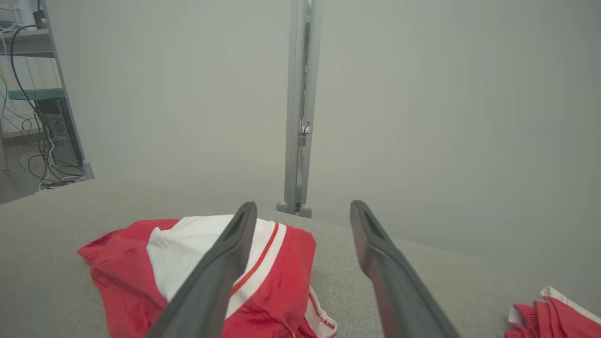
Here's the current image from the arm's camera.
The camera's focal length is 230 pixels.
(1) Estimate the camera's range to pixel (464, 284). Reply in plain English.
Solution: 0.292 metres or so.
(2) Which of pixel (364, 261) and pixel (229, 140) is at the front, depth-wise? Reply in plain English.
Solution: Pixel (364, 261), by the look of it.
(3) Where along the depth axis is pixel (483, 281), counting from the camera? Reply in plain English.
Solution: Depth: 0.299 metres.
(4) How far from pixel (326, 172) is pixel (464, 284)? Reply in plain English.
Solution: It's about 0.436 metres.
